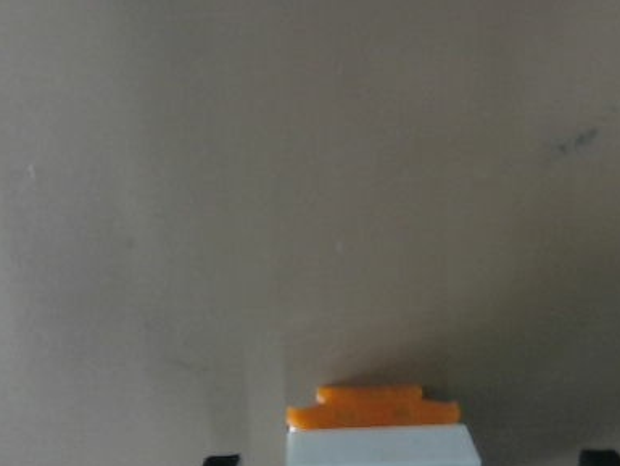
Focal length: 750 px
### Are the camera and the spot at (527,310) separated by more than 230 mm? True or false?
false

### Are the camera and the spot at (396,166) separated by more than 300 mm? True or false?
false

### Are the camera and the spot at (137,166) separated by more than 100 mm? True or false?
true

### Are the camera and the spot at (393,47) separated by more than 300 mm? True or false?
false

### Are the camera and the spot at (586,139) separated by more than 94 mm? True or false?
true

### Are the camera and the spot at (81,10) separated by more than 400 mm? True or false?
false

